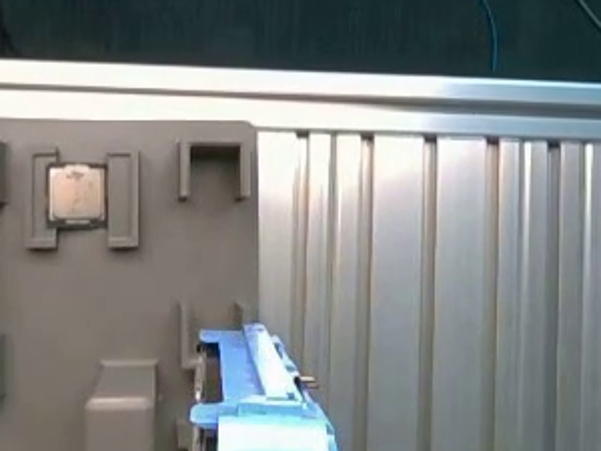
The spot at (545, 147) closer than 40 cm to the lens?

no

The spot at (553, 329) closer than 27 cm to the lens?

no

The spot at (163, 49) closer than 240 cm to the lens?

yes

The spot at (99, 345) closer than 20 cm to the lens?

no

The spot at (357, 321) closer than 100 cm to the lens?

yes

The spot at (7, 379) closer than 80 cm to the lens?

yes

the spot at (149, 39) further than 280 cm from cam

no

